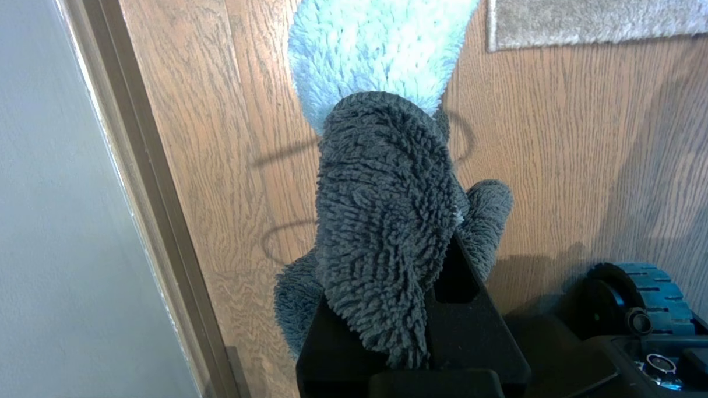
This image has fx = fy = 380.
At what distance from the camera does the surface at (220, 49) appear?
About 17.2 inches.
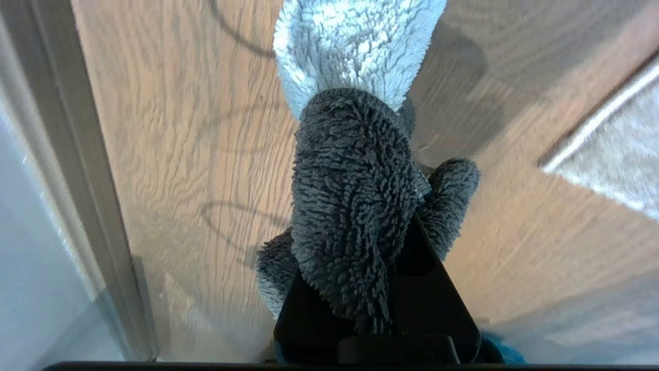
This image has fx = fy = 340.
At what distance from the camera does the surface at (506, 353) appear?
About 19.4 inches.
